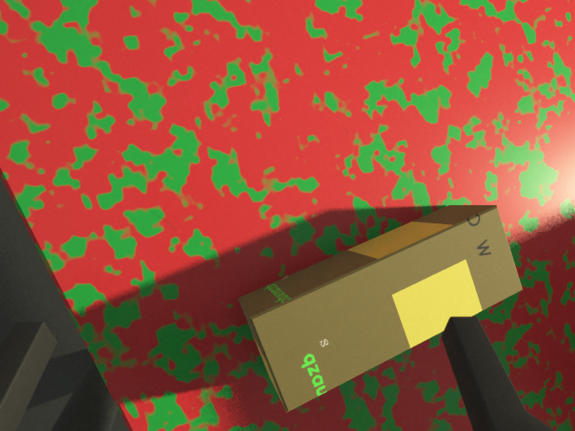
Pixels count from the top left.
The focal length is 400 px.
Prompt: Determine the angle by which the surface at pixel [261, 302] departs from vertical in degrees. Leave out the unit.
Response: 0

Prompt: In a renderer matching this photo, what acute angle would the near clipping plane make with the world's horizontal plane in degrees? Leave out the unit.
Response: 14

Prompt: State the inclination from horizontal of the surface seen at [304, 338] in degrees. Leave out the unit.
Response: 0

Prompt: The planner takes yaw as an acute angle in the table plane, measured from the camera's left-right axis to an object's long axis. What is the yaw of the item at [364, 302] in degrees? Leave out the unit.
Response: 21

